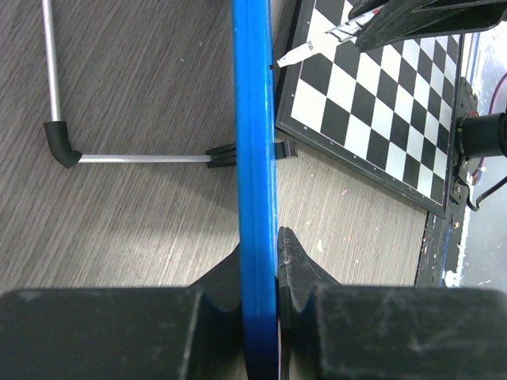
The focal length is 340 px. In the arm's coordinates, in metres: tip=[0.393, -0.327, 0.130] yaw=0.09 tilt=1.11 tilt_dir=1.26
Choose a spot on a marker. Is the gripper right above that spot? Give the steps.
Marker: pixel (345, 32)
Spot straight below the gripper: (171, 230)
Error right in the picture ≈ 0.061 m
Error up in the picture ≈ 0.117 m
Picture right, in the arm's axes = (cos(yaw), sin(yaw)) = (cos(0.09), sin(0.09)) = (0.996, 0.090)
Picture up, in the arm's axes = (-sin(yaw), cos(yaw)) = (-0.090, 0.996)
Move = error right × picture right + error up × picture up = 0.061 × (0.996, 0.090) + 0.117 × (-0.090, 0.996) = (0.050, 0.122) m
Goal = tip + move = (0.393, -0.327) + (0.050, 0.122) = (0.443, -0.205) m
Distance to move = √(0.050² + 0.122²) = 0.132 m
Lined up (within 0.02 m)? 0.132 ≥ 0.02, so no
